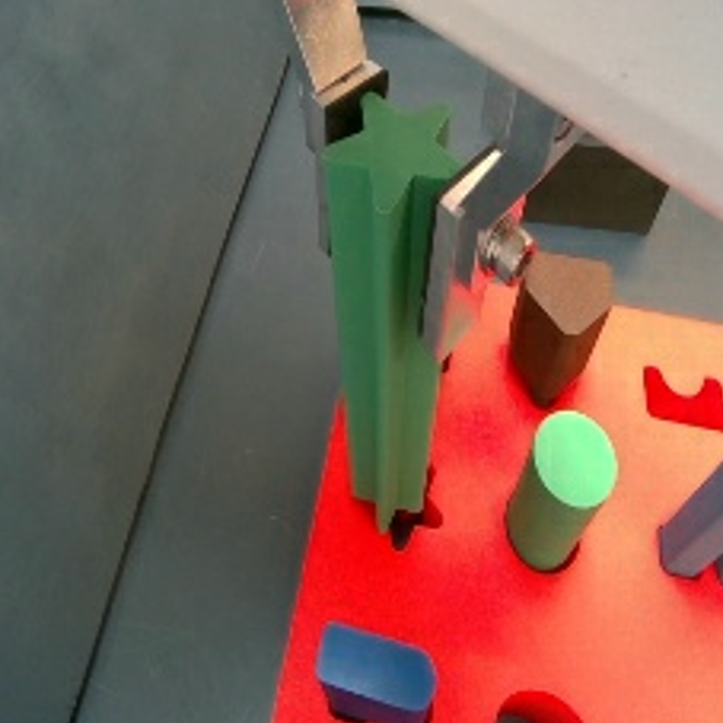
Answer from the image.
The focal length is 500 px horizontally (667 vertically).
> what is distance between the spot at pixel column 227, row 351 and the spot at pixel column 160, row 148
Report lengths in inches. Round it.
5
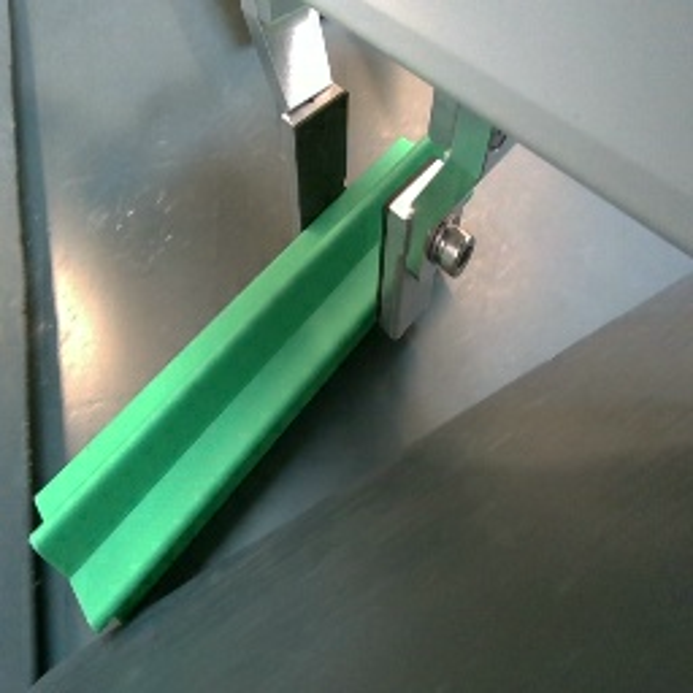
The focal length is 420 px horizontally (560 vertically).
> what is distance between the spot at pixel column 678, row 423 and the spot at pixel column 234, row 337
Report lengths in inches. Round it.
4
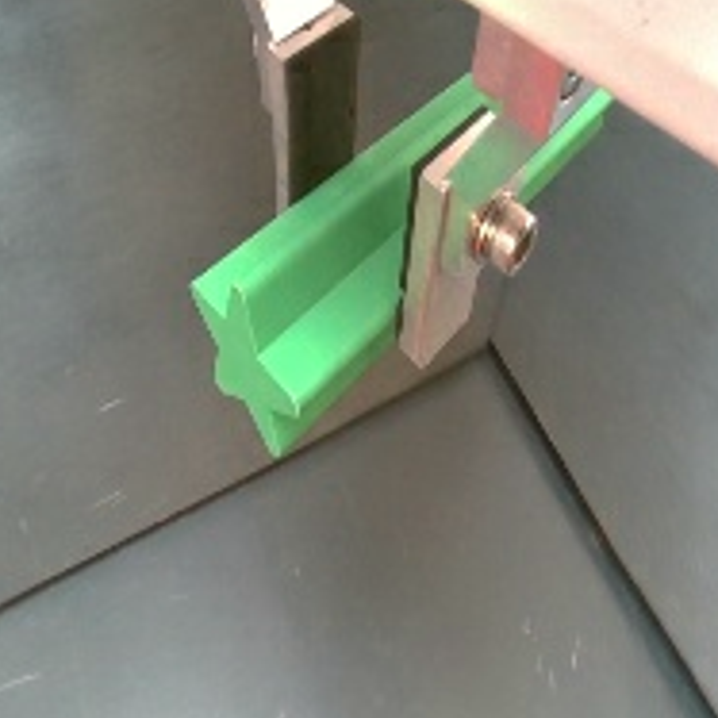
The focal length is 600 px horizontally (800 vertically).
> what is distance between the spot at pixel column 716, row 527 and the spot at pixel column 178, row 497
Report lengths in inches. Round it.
10
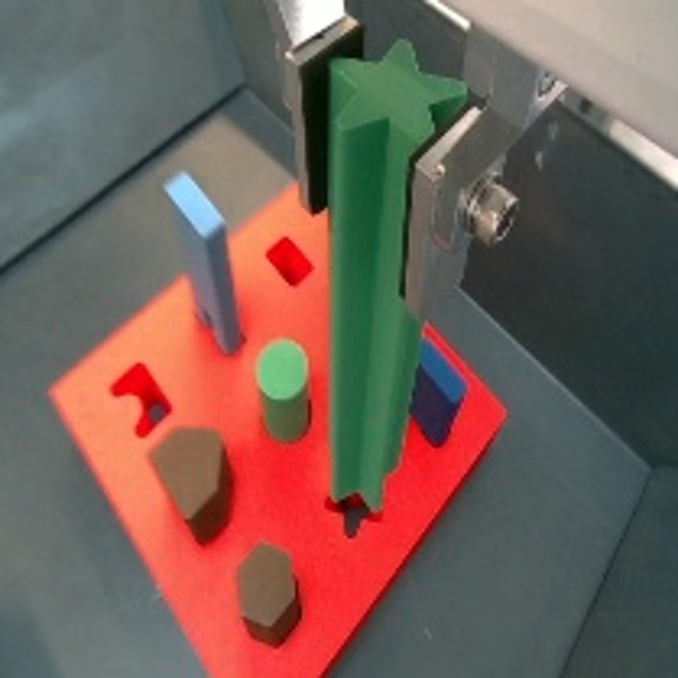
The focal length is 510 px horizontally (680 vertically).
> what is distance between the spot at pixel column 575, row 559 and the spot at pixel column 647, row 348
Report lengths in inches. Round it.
5
